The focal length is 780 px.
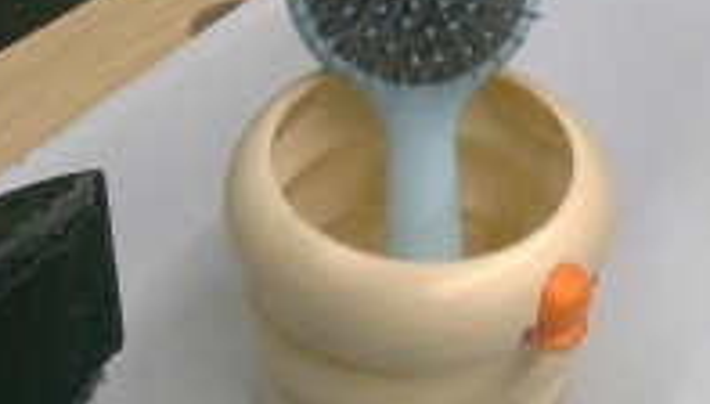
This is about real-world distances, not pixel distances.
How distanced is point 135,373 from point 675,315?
192mm

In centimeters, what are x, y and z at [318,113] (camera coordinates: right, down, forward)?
(-1.0, -2.6, 22.5)

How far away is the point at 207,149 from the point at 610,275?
0.177 meters

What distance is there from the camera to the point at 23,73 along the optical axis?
413 millimetres

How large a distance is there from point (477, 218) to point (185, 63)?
7.53 inches

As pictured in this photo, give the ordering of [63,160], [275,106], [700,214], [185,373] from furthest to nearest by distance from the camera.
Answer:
1. [63,160]
2. [700,214]
3. [185,373]
4. [275,106]

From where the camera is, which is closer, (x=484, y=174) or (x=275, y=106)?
(x=275, y=106)

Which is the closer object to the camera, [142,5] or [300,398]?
[300,398]

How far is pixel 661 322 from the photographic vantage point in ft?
0.917

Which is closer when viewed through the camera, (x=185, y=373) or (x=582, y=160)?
(x=582, y=160)

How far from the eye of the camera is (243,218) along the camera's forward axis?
0.626ft

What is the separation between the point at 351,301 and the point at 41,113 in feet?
0.880

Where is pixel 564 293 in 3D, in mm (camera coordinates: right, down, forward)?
(48, 21, 176)

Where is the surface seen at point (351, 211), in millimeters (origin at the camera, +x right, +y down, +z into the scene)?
(-1, 3, 261)

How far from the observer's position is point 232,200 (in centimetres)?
19.6

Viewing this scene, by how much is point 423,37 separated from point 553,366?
0.094 metres

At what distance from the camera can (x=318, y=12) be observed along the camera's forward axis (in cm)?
20.4

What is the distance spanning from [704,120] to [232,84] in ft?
0.740

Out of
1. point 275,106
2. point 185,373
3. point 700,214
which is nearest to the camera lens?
point 275,106

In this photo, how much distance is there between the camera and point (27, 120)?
0.387 m

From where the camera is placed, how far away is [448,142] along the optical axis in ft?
0.709

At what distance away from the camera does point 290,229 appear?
18.2cm

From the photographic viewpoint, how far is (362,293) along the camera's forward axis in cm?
17.6
